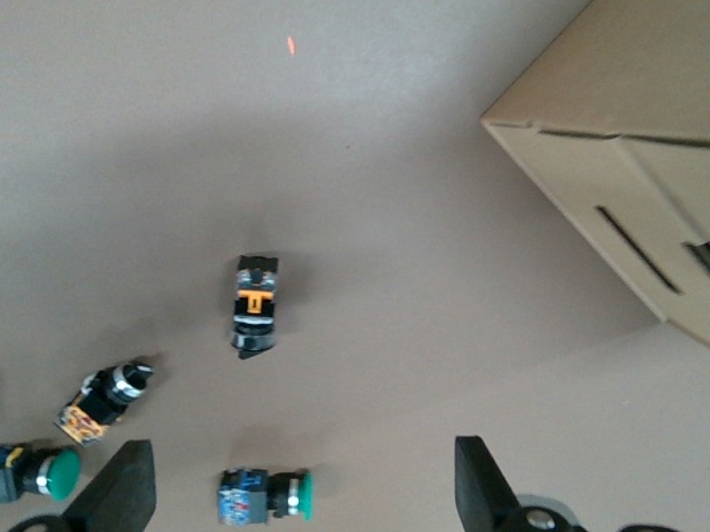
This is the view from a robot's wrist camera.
**Work out whether point (130,414) or point (486,454) is the more distant one.**
Farther: point (130,414)

**Work out whether point (682,215) or point (372,61) is the more distant one.**
Farther: point (372,61)

**Find the distance between point (102,292) and the camera.**
That's 15.3 inches.

**How far is point (380,120) from me, looking through this camera?**
Approximately 14.7 inches.

